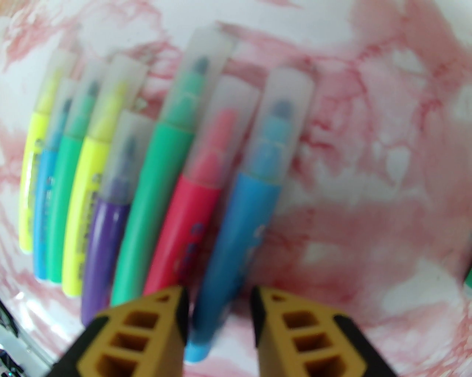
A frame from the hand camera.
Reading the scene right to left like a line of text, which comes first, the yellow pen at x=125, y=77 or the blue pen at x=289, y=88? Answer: the blue pen
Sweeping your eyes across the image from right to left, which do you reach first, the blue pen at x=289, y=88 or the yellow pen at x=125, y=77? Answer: the blue pen
